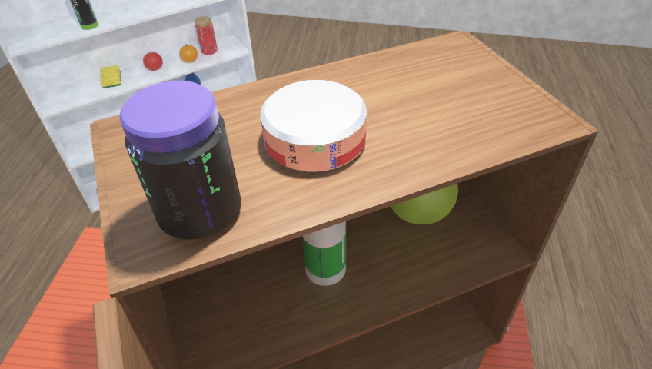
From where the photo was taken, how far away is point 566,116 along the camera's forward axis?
0.43 meters

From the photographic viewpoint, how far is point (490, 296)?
65.1cm

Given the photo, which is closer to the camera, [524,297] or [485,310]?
[485,310]

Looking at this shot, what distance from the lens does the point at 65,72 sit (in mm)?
1680

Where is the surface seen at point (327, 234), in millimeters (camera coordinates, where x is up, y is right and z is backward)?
(-47, 1, -469)

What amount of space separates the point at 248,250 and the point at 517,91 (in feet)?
0.96

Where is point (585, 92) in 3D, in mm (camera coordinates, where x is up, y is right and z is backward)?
(438, 1237, -2343)

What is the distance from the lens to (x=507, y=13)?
8.759 feet

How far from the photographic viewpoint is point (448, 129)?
0.42m

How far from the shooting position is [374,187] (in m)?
0.37

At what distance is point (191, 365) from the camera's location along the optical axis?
467 millimetres

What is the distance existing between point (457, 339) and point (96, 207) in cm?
162.2

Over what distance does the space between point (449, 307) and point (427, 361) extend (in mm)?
92

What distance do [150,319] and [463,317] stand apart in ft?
1.49

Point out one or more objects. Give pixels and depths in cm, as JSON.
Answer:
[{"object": "can", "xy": [314, 125], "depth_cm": 37.3}, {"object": "jar", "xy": [182, 157], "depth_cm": 28.7}]

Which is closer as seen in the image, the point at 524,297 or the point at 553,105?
the point at 553,105

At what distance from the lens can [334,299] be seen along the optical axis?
513 millimetres

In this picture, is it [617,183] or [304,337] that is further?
[617,183]
